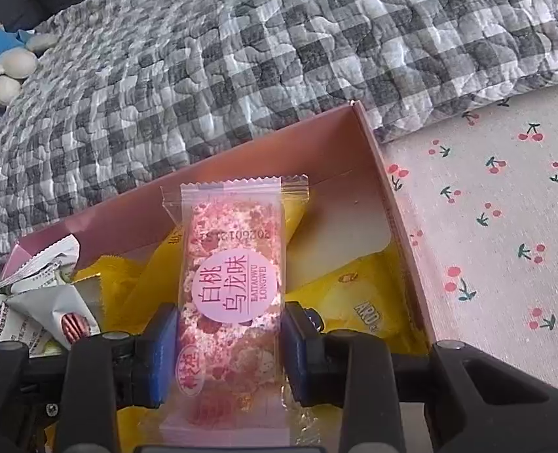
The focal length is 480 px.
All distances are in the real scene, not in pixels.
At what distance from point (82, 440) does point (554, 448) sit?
0.066 meters

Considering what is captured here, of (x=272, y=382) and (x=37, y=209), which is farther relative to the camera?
(x=37, y=209)

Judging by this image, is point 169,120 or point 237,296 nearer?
point 237,296

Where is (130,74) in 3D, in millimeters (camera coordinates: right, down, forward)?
(-116, -119, 357)

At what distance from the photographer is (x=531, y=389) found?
74mm

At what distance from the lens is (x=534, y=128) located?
241 mm

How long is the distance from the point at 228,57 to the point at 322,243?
0.139 meters

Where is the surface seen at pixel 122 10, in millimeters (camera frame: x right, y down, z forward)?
(-189, -266, 536)

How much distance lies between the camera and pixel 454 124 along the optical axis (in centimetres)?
26.7

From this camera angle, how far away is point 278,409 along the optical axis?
0.128 m

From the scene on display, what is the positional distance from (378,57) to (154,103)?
0.521 ft

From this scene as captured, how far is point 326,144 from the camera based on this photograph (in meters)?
0.262

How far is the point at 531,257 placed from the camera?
0.200 metres

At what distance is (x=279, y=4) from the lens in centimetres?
30.3

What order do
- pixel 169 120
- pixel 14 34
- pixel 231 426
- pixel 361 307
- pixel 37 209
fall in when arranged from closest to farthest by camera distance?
1. pixel 231 426
2. pixel 361 307
3. pixel 169 120
4. pixel 37 209
5. pixel 14 34

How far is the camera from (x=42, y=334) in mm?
240

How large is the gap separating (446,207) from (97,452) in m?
0.213

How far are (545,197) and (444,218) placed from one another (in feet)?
0.175

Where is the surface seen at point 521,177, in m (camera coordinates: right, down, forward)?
(0.124, -0.023, 0.226)

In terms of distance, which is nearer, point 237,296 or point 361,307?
point 237,296

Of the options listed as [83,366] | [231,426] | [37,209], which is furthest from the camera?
[37,209]

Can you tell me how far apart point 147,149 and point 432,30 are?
0.660 ft

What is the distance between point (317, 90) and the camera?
0.914ft
